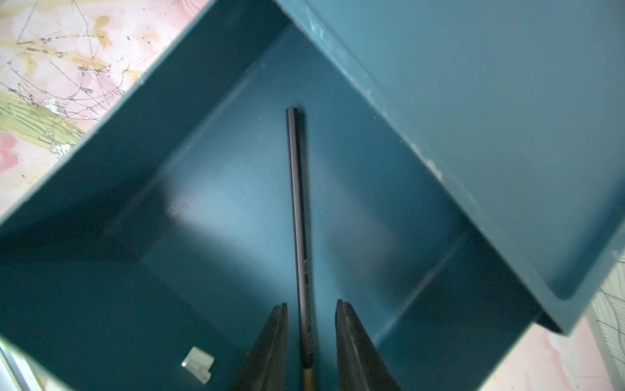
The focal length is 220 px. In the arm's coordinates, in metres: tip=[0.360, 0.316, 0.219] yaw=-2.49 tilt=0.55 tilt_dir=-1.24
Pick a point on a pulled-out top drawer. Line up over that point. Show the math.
Pulled-out top drawer: pixel (101, 189)
Spot straight below the gripper: (297, 280)
Error right in the picture ≈ -0.097 m
Error up in the picture ≈ 0.050 m
Picture right, in the arm's axes = (cos(yaw), sin(yaw)) = (cos(-2.49), sin(-2.49)) = (-0.795, -0.606)
Picture up, in the arm's axes = (-sin(yaw), cos(yaw)) = (0.606, -0.795)
Move = error right * picture right + error up * picture up = -0.097 * (-0.795, -0.606) + 0.050 * (0.606, -0.795) = (0.107, 0.019) m
Target = tip + move = (0.360, 0.316) + (0.107, 0.019) = (0.467, 0.335) m
Length of the move = sqrt(0.107^2 + 0.019^2) = 0.109 m
Lined up before moving (within 0.02 m)? 0.109 >= 0.02, so no
